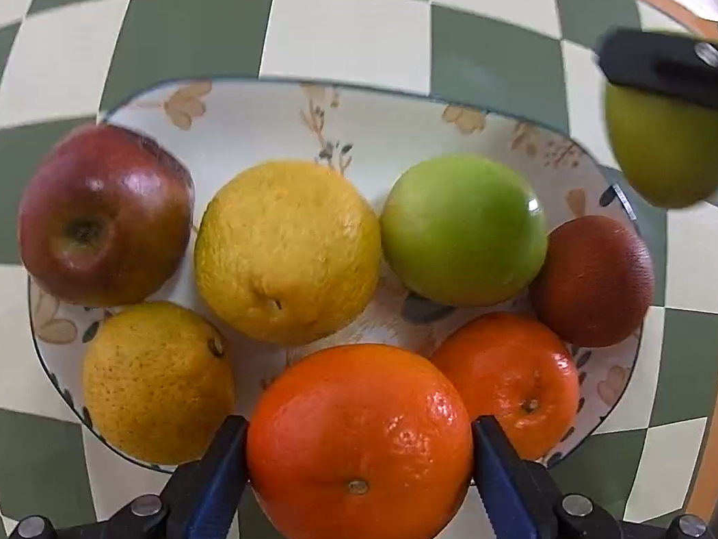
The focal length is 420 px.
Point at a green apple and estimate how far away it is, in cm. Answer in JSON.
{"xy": [462, 230], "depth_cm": 12.7}
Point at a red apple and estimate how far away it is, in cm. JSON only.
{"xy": [103, 216], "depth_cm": 10.3}
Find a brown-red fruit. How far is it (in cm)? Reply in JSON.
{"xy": [594, 281], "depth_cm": 13.7}
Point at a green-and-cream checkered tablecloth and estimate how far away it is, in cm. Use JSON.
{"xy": [355, 11], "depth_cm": 16.9}
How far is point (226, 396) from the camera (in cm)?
12.7
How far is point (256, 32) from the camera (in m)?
0.164
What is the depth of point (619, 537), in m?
0.057
